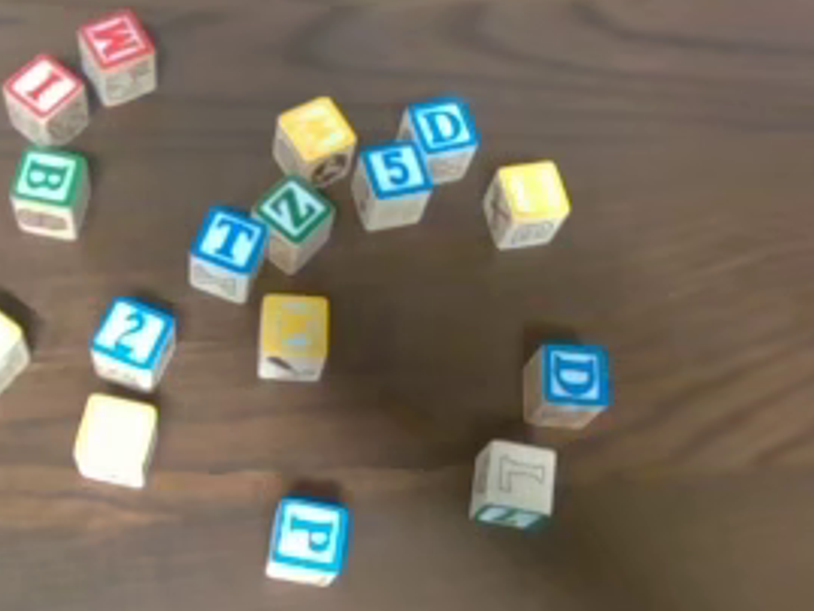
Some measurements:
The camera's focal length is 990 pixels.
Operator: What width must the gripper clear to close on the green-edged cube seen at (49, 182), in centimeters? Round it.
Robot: 4
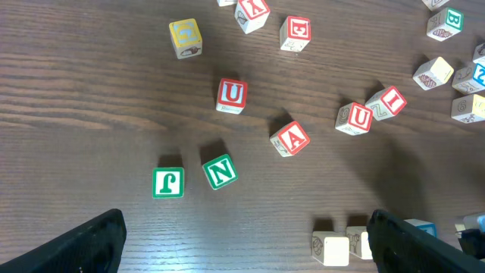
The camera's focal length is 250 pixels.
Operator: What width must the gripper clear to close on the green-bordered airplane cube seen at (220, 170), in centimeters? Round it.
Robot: 3
